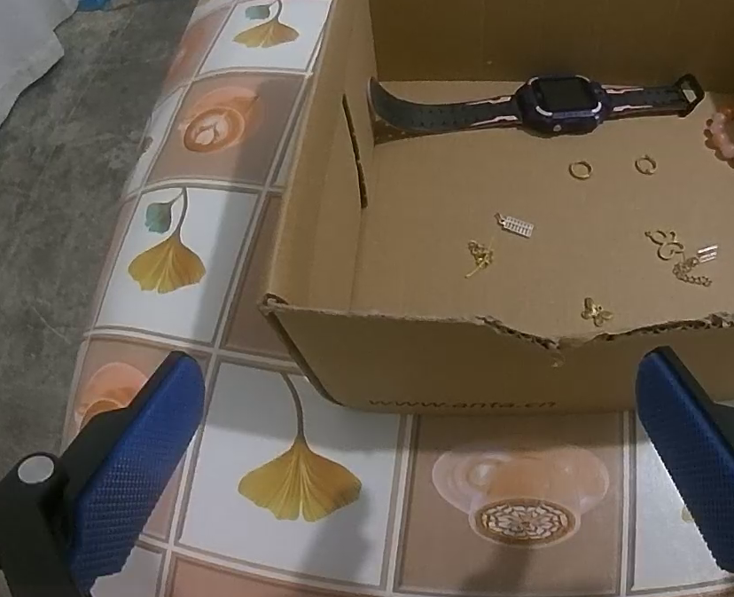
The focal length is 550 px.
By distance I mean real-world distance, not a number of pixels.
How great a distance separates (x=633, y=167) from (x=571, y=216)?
54 millimetres

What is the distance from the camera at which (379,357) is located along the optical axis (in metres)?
0.167

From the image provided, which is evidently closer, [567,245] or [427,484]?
[427,484]

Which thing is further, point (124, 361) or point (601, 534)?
point (124, 361)

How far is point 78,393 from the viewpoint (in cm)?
26.7

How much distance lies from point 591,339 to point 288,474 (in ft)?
0.495

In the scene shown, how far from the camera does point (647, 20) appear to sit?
0.848 feet

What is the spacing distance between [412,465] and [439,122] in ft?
0.621

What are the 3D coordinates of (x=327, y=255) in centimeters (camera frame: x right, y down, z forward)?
(-1.5, -1.6, 20.4)

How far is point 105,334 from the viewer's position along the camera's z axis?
27.7cm

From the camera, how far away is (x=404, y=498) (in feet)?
0.732

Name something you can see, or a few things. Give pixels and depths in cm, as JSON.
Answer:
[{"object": "watch", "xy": [550, 105], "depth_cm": 28.6}, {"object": "gold trinket", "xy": [595, 311], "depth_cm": 24.6}, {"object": "bench", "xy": [329, 493], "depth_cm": 22.8}]

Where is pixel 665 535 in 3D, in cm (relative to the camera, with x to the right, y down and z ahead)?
(12.4, 10.9, 19.7)

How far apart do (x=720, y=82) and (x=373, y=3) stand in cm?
23.5

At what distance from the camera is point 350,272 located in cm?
25.6

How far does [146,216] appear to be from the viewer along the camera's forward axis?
308 mm

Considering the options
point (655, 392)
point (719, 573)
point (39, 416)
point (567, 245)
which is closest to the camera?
point (655, 392)

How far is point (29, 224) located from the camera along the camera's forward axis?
945 millimetres
